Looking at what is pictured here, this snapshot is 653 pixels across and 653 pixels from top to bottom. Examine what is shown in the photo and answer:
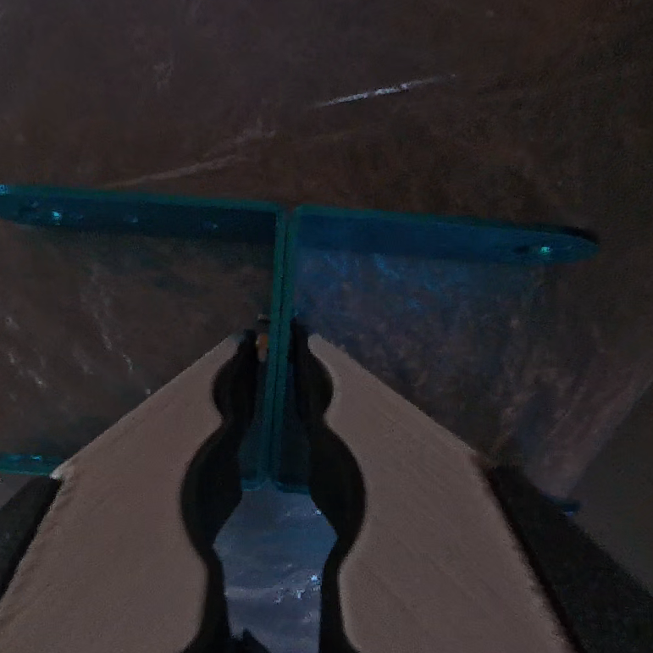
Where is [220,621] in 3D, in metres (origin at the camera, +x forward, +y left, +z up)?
(0.070, 0.012, -0.032)

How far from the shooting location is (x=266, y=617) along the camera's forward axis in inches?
5.80

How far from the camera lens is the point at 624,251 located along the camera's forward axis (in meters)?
0.165

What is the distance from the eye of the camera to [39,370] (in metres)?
0.152

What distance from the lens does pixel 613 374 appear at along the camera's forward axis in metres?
0.161

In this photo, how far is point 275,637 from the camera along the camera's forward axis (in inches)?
5.78

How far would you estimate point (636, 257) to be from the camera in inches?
6.50

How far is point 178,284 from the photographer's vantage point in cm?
15.7

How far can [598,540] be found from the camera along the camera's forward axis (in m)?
0.156

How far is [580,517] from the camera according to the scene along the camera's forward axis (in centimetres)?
15.6

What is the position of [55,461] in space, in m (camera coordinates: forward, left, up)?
(0.148, 0.062, -0.032)
